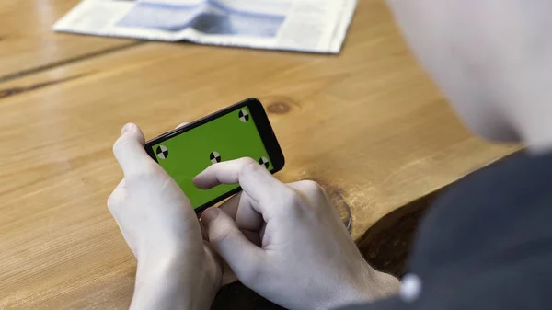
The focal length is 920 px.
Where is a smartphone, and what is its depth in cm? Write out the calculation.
Location: (217, 148)
Edge pixels: (164, 168), (270, 128)
Size in the image = sqrt((270 - 164)^2 + (168 - 128)^2) = 113 px
Real size ≈ 11.3 cm
Depth = focal length * real size / size in the image = 920 * 11.3 / 113 = 92.0 cm
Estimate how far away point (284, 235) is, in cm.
83.2
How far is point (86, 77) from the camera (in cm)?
112.0
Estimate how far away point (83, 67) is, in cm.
114.1
